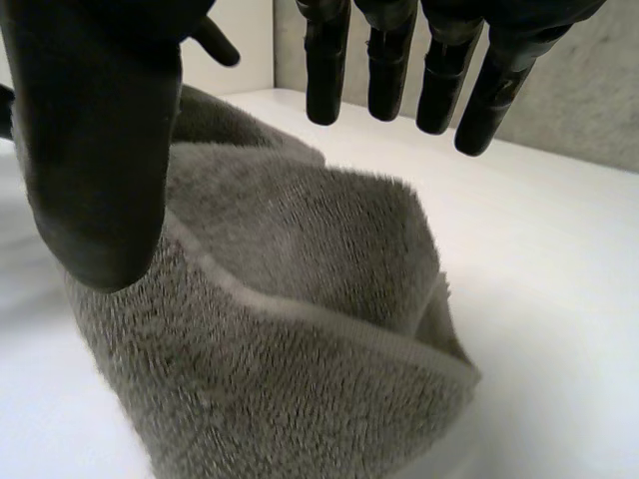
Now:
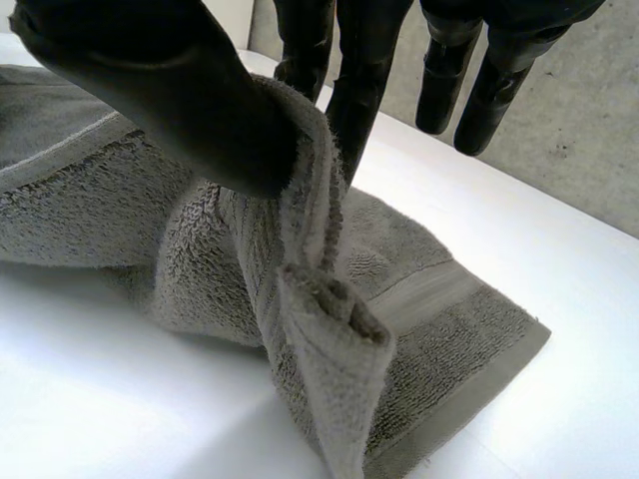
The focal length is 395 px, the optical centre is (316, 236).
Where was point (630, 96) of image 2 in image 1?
out of view
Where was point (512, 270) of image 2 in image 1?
[615, 267]
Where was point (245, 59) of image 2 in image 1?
[274, 97]
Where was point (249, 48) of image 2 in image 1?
[275, 86]
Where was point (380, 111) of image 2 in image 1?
hidden
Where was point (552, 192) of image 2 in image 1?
[636, 168]
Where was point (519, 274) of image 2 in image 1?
[626, 270]
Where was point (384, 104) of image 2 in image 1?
hidden
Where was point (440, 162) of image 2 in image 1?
[497, 159]
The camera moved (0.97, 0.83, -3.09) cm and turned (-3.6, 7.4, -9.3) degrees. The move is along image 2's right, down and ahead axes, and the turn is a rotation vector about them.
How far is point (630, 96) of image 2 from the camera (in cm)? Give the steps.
Match in image 1: out of view, so can't triangulate
Depth by eye ≈ 55.5 cm
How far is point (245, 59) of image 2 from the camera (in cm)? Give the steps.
Match in image 1: (274, 97)
Lens distortion: small
Without the rotation = (274, 97) rotated by (3.6, -7.4, 9.3) degrees = (246, 56)
Parallax in y = 56 - 59 = -3 px, too small to triangulate
Depth by eye ≈ 91.9 cm
